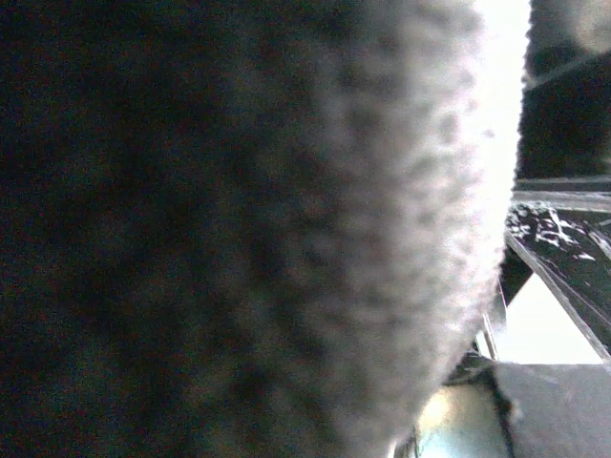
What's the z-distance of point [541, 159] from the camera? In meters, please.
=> It's roughly 0.176 m from the lens.
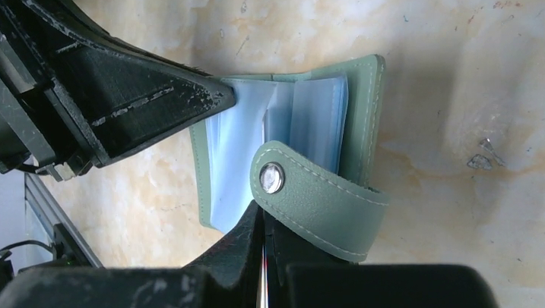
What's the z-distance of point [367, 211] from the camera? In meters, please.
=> It's roughly 0.091 m from the lens.
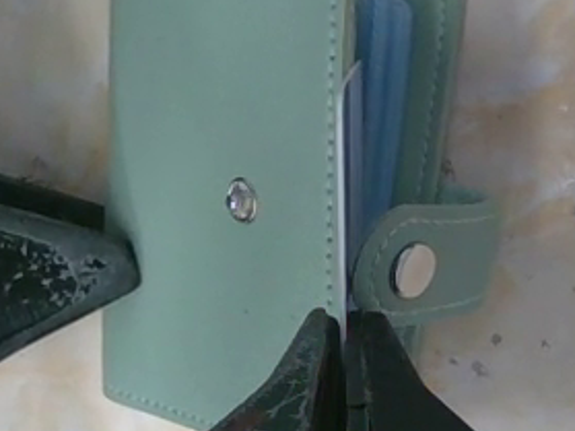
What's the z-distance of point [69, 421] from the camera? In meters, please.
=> It's roughly 0.244 m from the lens.
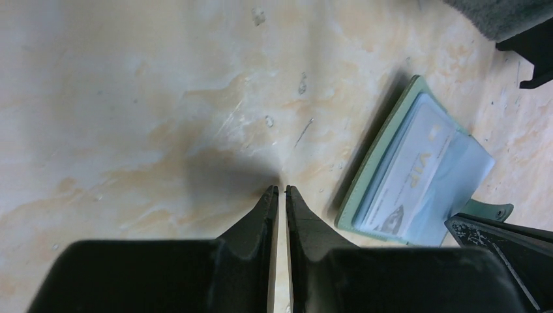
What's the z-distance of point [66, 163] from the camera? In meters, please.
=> It's roughly 0.103 m from the lens.
